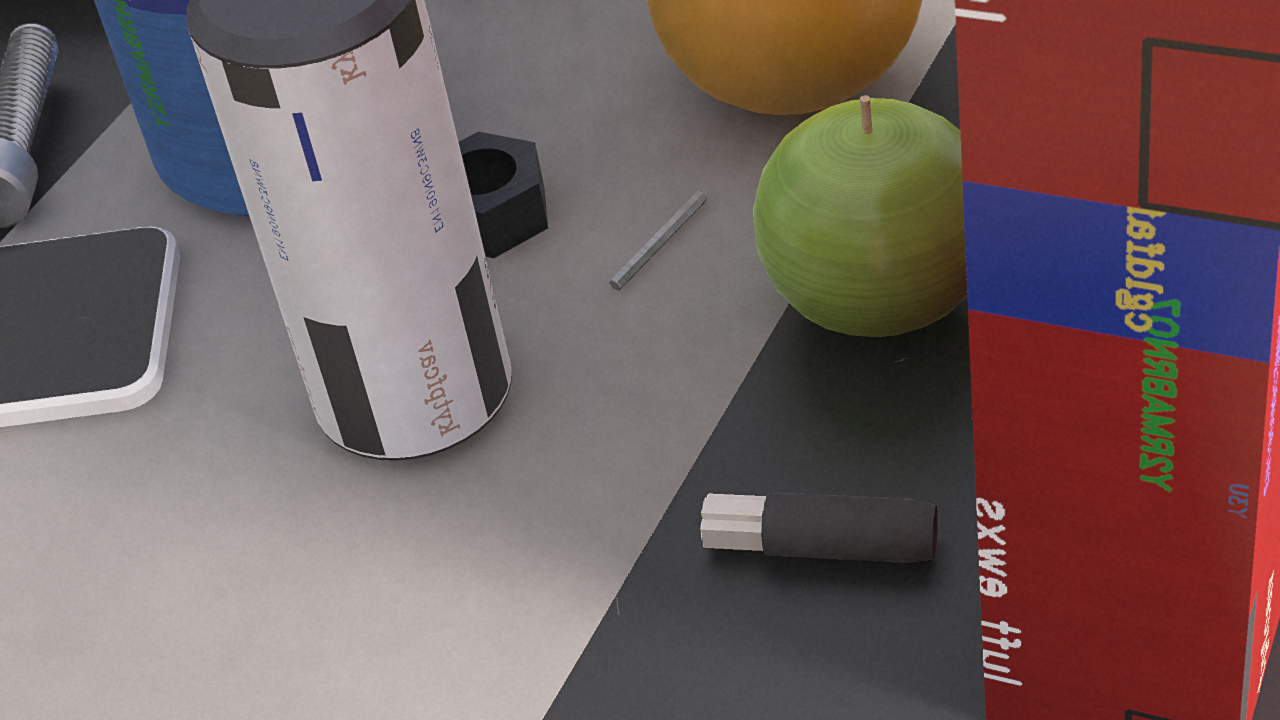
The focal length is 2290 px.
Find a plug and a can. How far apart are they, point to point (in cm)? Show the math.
Plug: at (822, 526), depth ~ 53.8 cm
Can: at (360, 214), depth ~ 52.7 cm
Gap in the image plane ~ 13.0 cm
Depth gap = 53.8 - 52.7 = 1.1 cm
Straight-line distance = sqrt(gap in the image plane**2 + depth gap**2) = sqrt(13.0**2 + 1.1**2) = 13.0 cm
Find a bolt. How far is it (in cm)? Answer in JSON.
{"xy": [22, 114], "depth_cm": 69.2}
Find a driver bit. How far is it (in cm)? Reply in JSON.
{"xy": [658, 240], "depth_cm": 63.3}
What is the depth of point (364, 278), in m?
0.540
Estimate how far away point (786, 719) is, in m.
0.515
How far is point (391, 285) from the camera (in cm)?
54.4
